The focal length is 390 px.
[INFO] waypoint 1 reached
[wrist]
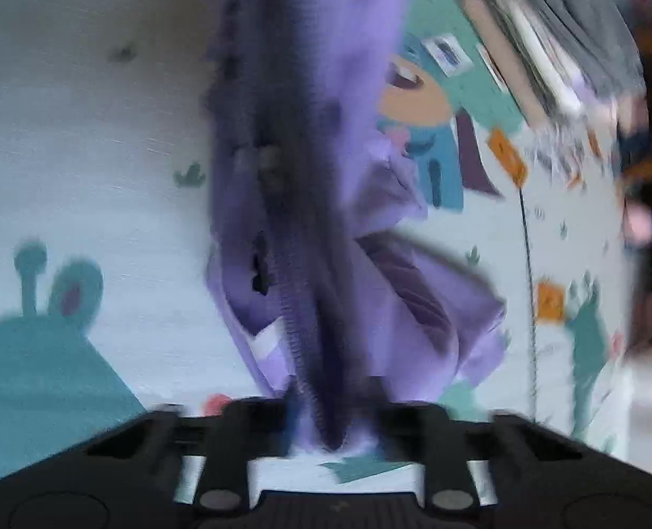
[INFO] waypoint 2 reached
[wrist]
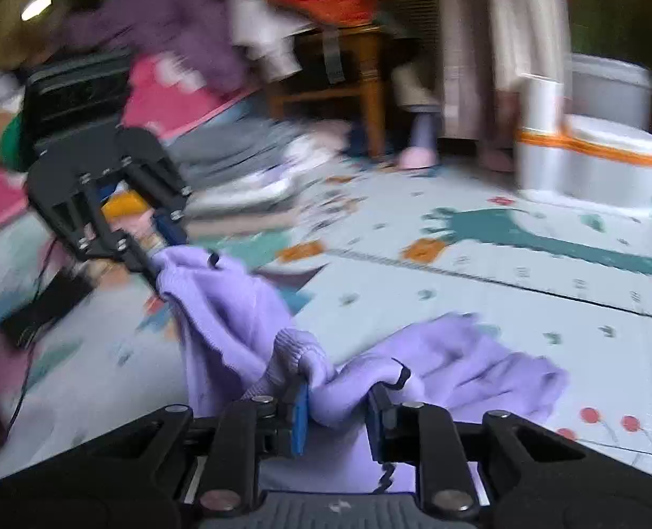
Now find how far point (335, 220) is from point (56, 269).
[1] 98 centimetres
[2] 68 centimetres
[2]
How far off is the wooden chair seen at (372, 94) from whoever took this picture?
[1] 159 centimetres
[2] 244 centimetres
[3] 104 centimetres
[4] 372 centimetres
[3]
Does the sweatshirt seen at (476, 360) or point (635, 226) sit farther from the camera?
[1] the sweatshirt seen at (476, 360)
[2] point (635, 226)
[2]
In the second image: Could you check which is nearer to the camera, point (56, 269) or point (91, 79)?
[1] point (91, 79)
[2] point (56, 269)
[1]
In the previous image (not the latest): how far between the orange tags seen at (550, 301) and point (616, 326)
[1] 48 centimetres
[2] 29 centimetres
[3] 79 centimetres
[2]
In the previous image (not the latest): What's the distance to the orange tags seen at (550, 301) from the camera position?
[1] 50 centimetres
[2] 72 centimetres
[1]
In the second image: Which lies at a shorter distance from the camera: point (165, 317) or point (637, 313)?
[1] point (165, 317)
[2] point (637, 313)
[2]
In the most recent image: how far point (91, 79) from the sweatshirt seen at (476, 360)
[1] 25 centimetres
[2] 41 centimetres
[2]
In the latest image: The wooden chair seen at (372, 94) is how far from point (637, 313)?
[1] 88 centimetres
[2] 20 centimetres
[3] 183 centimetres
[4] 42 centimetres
[1]
